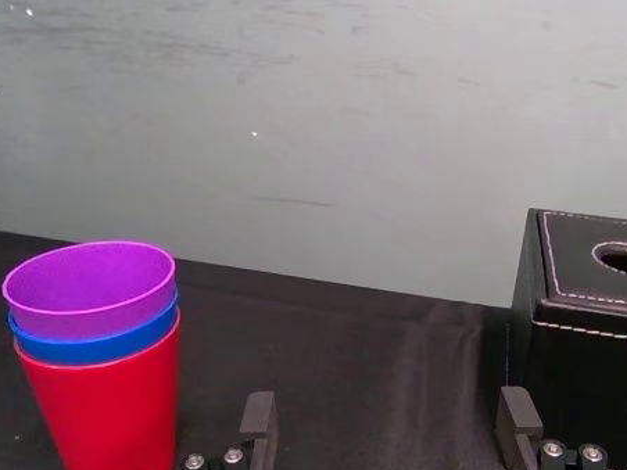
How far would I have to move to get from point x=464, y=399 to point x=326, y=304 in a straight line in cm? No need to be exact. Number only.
13
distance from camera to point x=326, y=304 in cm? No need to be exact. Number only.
41
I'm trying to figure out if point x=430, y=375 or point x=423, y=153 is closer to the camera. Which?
point x=430, y=375
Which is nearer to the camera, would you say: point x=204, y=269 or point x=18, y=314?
point x=18, y=314
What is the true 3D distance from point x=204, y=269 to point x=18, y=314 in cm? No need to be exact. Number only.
25
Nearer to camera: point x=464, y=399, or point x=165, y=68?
point x=464, y=399
